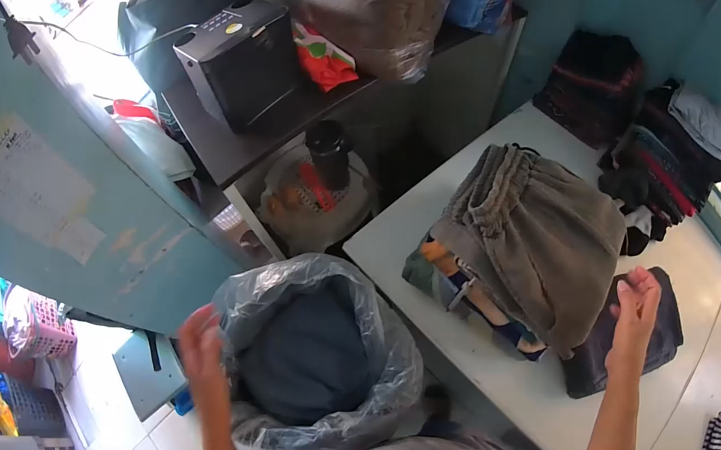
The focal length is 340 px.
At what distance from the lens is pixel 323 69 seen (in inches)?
20.33

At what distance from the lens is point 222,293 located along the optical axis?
19.75 inches

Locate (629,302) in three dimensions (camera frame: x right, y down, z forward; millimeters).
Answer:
(293, 80, 285)

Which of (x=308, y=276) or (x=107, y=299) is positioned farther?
(x=107, y=299)

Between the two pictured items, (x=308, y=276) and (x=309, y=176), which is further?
(x=309, y=176)

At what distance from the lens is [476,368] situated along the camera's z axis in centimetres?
53.8

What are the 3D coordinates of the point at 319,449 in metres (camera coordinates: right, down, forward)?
(-0.070, 0.313, 0.409)

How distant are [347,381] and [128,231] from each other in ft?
1.526

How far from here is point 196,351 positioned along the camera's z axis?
35.2 centimetres

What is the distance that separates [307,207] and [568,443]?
0.845 meters

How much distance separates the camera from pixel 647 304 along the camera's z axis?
0.276 m

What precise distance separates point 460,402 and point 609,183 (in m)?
0.882

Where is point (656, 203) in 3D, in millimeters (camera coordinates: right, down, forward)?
(693, -75, 591)

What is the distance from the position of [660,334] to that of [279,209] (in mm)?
970

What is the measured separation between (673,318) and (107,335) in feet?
9.217

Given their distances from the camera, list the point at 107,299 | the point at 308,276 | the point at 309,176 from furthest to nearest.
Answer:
the point at 309,176 > the point at 107,299 > the point at 308,276

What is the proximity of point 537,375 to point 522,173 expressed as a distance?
14.25 inches

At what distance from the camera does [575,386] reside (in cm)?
46.6

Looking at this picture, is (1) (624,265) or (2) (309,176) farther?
(2) (309,176)

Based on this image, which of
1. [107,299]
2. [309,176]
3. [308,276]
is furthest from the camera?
[309,176]

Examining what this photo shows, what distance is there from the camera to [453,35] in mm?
625

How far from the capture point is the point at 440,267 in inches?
19.90

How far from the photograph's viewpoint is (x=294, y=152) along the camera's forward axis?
1.034 meters
